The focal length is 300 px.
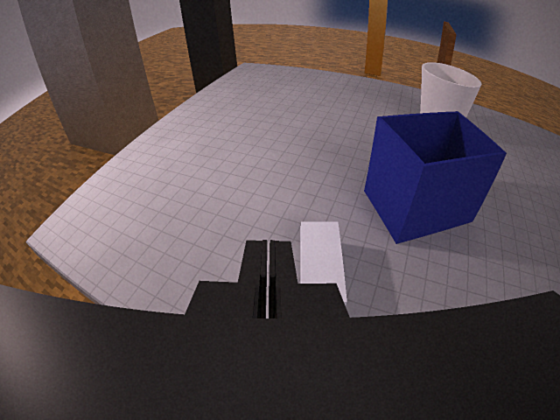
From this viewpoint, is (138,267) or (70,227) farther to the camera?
(70,227)

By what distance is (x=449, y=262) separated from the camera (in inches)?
9.63

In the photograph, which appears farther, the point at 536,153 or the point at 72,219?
the point at 536,153

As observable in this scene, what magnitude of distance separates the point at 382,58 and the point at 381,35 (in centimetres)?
23.5

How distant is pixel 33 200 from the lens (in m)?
1.474

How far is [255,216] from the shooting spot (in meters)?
0.294

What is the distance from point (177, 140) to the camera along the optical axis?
1.321 feet

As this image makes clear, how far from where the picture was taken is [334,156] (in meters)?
0.359

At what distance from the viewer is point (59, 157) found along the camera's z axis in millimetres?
1801

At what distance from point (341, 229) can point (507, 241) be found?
183 mm

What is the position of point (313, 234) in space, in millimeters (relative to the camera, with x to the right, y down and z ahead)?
(27, 20, 240)

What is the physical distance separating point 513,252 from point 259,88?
1.529 ft

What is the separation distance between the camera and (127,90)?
155.8cm

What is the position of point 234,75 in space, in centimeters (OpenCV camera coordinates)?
(-9.3, -27.5, 57.4)

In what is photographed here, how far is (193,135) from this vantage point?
16.12 inches

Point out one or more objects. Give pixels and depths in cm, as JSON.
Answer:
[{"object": "block", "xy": [322, 255], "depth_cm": 22.6}, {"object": "cup", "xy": [445, 91], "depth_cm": 32.9}, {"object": "bin", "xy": [434, 186], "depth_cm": 21.8}]

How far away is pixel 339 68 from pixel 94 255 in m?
2.840

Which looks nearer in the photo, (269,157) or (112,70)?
(269,157)
